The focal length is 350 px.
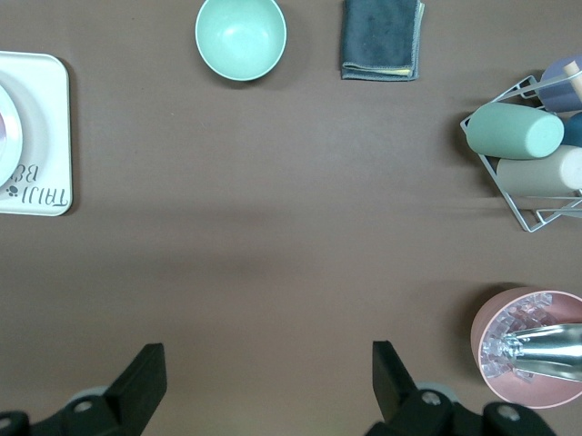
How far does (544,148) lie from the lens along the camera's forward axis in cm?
43.3

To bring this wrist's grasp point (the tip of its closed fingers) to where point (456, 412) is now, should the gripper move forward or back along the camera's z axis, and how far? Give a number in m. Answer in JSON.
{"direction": "back", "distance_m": 0.063}

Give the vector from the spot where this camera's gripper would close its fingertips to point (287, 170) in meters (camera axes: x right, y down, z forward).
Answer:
(0.001, -0.143, 0.435)

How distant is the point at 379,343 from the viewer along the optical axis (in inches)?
5.64

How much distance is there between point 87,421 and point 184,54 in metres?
0.594

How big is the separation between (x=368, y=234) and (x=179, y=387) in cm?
45.6

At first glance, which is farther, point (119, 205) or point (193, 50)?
point (119, 205)

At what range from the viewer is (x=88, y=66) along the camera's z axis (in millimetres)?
583

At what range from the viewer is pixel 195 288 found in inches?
24.93

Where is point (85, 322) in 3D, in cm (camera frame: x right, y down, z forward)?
(-38.6, 19.1, 64.9)

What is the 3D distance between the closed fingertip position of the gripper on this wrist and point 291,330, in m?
0.496

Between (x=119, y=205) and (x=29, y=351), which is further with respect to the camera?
(x=29, y=351)

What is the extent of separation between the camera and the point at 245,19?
21.88 inches

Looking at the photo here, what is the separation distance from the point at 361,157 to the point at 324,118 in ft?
0.296

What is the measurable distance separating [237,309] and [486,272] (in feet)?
1.465

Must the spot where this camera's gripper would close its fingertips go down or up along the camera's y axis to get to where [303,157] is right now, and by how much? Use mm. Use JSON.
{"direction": "up", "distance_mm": 164}

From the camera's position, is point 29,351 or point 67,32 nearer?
point 67,32

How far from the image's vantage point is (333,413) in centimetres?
66.1

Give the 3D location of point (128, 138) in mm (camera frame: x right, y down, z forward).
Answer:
(-282, -139, 598)

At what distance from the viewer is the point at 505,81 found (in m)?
0.567

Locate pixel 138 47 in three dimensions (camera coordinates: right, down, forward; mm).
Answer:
(-256, -284, 577)

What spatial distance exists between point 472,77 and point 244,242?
18.41 inches

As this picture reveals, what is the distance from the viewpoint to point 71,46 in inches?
22.81

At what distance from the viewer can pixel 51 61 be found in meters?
0.581

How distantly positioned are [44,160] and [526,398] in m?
0.905
